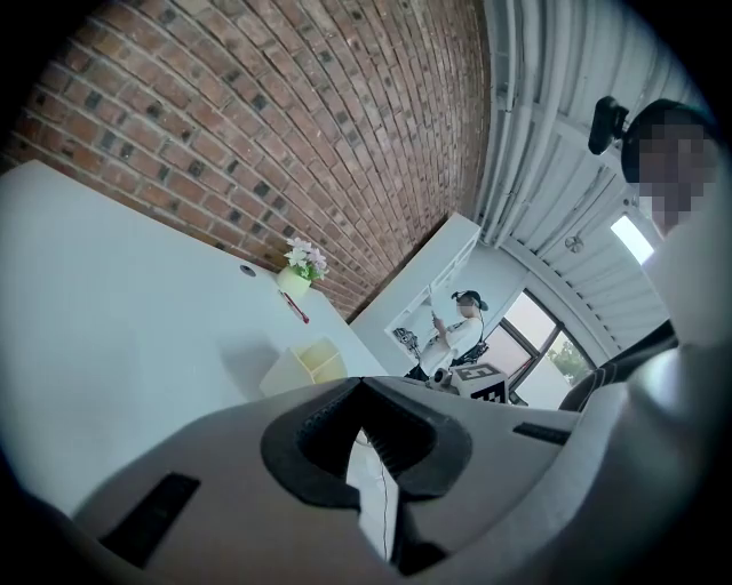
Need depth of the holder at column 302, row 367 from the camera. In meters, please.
0.211
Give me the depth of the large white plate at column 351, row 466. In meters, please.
Not in the image.
